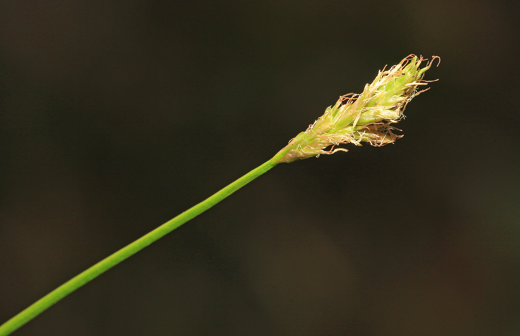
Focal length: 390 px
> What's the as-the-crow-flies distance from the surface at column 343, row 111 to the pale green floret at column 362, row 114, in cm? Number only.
0.2
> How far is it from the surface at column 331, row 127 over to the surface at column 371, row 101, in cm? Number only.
0.5
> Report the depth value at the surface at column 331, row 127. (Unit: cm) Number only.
3.9
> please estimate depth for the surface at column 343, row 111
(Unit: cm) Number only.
3.9
